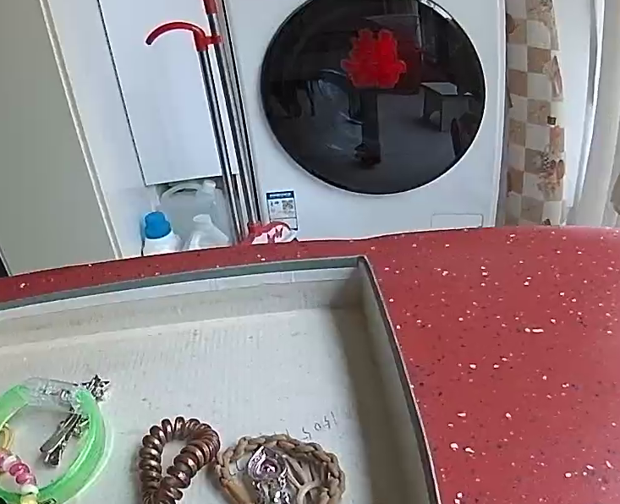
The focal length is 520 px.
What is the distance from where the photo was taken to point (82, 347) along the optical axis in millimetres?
306

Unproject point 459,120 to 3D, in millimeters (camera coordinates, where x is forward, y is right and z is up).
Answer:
(1154, 348, 317)

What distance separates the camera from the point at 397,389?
23.2 cm

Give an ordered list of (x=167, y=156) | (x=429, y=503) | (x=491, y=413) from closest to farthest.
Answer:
1. (x=429, y=503)
2. (x=491, y=413)
3. (x=167, y=156)

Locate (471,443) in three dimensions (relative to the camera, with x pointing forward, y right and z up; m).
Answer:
(0.231, 0.081, -0.087)

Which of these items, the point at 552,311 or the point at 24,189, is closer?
the point at 552,311

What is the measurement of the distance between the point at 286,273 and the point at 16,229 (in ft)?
2.713

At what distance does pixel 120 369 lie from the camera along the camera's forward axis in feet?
0.935

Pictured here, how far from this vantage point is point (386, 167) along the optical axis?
120.4 centimetres

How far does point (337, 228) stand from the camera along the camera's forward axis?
1.270m

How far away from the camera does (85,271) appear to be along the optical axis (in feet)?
1.293

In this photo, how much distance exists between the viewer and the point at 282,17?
101.8 centimetres

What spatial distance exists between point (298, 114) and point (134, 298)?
0.892 meters

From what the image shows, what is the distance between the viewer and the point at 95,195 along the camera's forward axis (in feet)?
2.959

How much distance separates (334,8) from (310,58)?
126mm

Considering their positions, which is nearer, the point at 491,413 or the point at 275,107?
the point at 491,413

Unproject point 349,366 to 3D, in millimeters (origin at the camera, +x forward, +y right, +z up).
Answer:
(275, 22, -61)

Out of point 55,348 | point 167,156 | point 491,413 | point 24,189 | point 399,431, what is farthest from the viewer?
point 167,156

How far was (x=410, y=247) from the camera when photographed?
389mm

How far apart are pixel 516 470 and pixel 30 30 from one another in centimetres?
89.3

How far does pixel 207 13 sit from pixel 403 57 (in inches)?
17.03

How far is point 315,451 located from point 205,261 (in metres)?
0.208

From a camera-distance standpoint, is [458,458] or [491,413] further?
[491,413]
